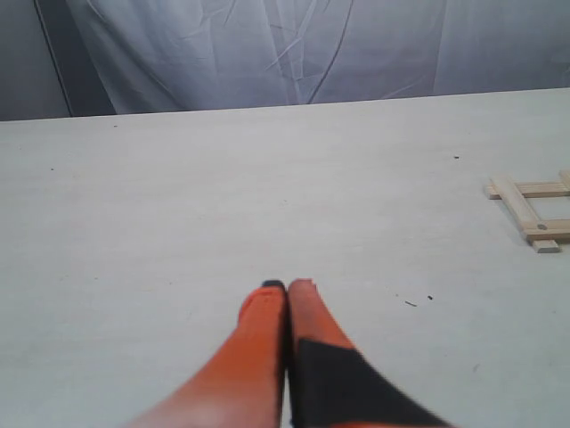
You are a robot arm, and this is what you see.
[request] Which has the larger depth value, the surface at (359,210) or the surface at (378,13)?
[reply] the surface at (378,13)
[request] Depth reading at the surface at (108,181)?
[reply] about 507 mm
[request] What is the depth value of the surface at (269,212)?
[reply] about 449 mm
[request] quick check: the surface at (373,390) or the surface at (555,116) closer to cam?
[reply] the surface at (373,390)
